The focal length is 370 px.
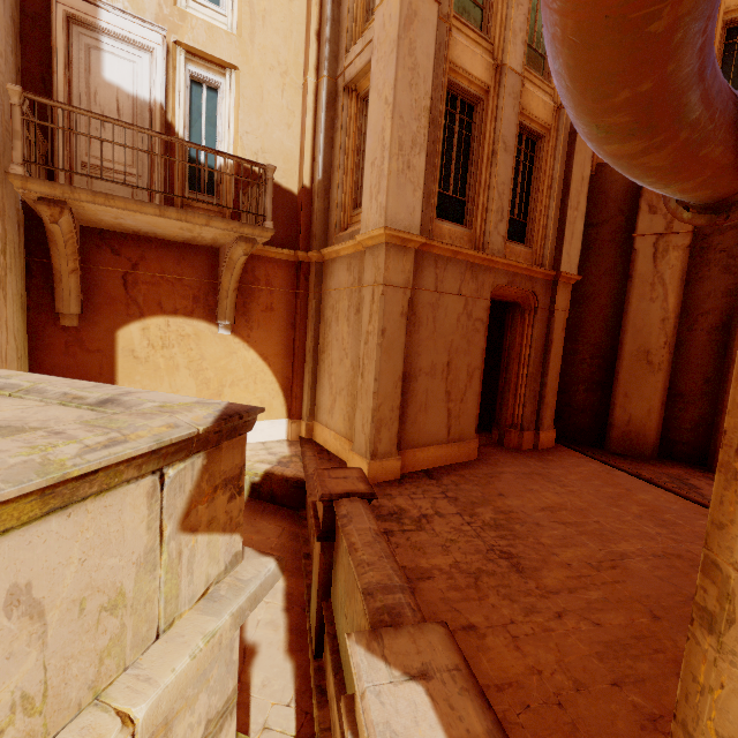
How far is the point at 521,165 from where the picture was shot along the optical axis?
893 cm

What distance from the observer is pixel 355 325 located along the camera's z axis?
768 cm

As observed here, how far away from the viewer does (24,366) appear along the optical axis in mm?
6488

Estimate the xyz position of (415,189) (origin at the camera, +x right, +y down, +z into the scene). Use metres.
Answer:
(0.83, -3.19, 6.57)

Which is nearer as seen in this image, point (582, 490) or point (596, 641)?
point (596, 641)

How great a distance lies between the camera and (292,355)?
933 cm

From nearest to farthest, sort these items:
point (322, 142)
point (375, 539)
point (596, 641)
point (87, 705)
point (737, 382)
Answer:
point (737, 382) → point (87, 705) → point (375, 539) → point (596, 641) → point (322, 142)

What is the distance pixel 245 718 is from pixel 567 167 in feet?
38.9

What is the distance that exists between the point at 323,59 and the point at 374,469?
9072 mm

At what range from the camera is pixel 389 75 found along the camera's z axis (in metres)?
6.21

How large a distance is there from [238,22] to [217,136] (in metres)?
2.30

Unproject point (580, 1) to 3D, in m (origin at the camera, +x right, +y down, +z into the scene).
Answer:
(0.60, -1.04, 1.04)

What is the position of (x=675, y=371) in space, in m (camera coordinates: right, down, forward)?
(7.95, 0.07, 9.58)

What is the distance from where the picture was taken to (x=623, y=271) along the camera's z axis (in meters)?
10.0

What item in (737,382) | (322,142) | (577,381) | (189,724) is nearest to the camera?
(737,382)

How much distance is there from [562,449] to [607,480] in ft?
6.92

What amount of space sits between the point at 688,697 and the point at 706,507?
804 centimetres

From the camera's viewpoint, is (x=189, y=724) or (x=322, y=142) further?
(x=322, y=142)

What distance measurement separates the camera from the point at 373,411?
6.79 meters

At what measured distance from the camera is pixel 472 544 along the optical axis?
5.10 m

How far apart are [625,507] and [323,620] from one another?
228 inches

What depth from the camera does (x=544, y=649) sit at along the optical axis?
11.3ft

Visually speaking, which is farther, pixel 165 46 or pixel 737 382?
pixel 165 46
